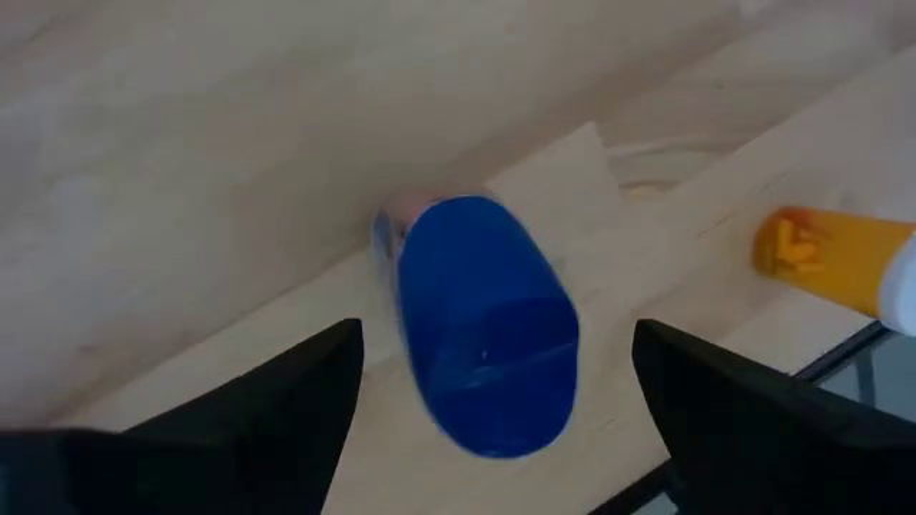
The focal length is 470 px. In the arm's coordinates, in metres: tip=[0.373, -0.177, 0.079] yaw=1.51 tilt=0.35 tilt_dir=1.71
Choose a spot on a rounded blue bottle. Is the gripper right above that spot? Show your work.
Rounded blue bottle: pixel (480, 322)
Where the gripper would land: (504, 342)
Error right in the image ≈ -0.007 m
Error up in the image ≈ 0.008 m
Image right, in the arm's axes = (cos(yaw), sin(yaw)) = (cos(1.51), sin(1.51)) = (0.061, 0.998)
Image up, in the arm's axes = (-sin(yaw), cos(yaw)) = (-0.998, 0.061)
Move = error right · image right + error up · image up = -0.007 · (0.061, 0.998) + 0.008 · (-0.998, 0.061) = (-0.008, -0.006) m
New position = tip + move = (0.373, -0.177) + (-0.008, -0.006) = (0.365, -0.183) m
Distance to move = √((-0.008)² + (-0.006)²) = 0.010 m
Lined up (within 0.02 m)? 0.010 < 0.02, so yes
